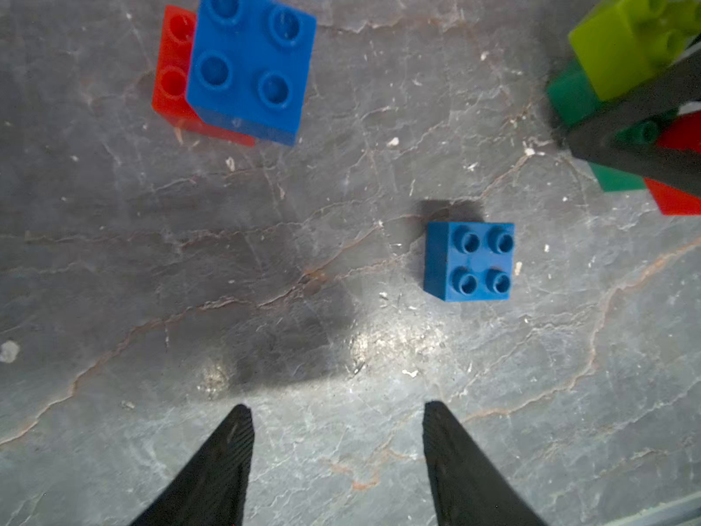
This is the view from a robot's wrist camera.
range the point at (x=521, y=154) to the blue brick @ (x=470, y=261) (m) ... 0.063
relative depth the point at (x=521, y=154) wrt the blue brick @ (x=470, y=261) (m) ... 0.021
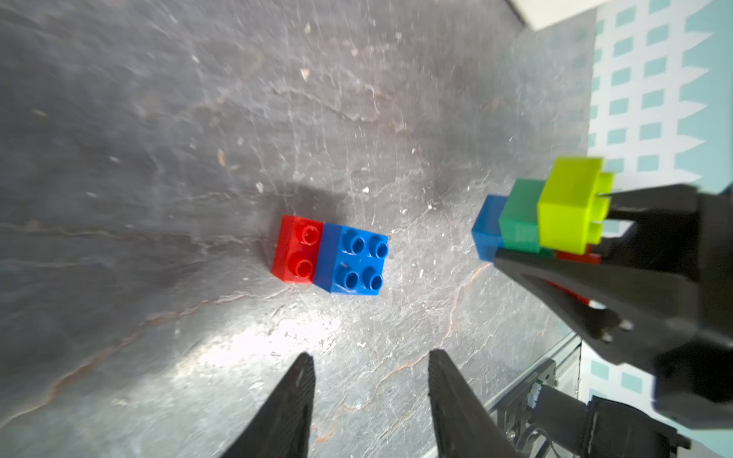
range the red brick @ (x=297, y=249) to the grey table @ (x=158, y=119) (m) ... 0.079
relative depth the blue end brick @ (x=488, y=230) wrt the dark green brick @ (x=519, y=222) (m) ... 0.023
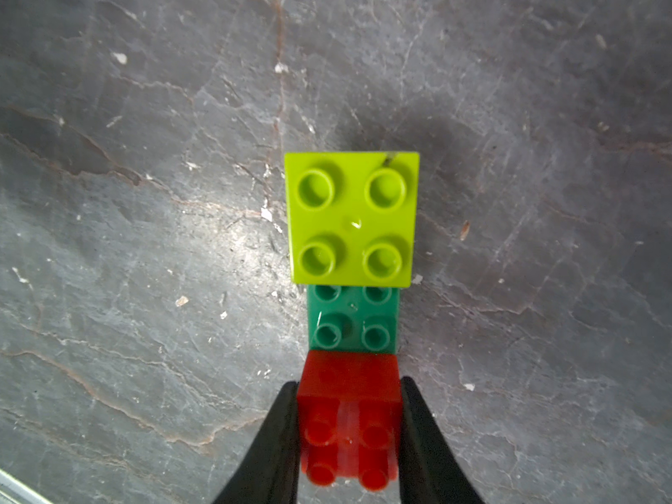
range the point at (x=461, y=371) to the lime brick @ (x=350, y=217) (m) ... 0.088
relative depth the point at (x=461, y=371) wrt the lime brick @ (x=350, y=217) (m) ... 0.045
